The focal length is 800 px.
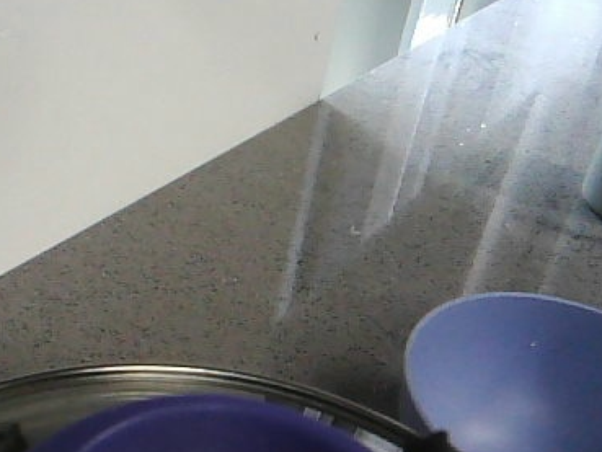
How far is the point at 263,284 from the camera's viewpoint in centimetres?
48.2

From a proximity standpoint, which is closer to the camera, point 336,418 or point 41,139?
point 336,418

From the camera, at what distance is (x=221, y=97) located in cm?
58.0

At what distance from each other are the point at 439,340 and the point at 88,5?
0.246 m

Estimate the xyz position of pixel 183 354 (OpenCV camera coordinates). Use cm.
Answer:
(-6.1, 6.8, 41.6)

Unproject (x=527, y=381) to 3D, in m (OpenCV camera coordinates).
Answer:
(0.109, 0.075, 0.403)

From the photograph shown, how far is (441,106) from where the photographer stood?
770 millimetres

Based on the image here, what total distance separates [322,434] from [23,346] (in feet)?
1.066

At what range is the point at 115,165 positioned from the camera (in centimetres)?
50.0

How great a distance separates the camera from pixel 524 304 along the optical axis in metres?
0.389

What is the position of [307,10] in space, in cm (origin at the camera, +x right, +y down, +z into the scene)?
(0.4, -16.9, 64.7)

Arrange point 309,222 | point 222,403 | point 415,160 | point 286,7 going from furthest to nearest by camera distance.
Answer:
point 415,160, point 286,7, point 309,222, point 222,403

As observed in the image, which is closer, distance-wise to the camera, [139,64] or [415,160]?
[139,64]

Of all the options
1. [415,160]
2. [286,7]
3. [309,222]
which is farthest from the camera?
[415,160]

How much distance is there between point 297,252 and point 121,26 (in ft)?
0.578

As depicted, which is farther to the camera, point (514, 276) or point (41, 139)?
point (514, 276)

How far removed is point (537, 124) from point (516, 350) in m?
0.419

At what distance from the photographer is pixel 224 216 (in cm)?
53.6

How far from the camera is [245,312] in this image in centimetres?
45.6

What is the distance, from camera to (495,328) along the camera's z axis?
0.391 metres

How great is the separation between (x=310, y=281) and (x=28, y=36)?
0.216 meters

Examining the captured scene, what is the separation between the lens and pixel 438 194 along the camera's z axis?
618 mm

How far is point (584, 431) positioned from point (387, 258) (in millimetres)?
172
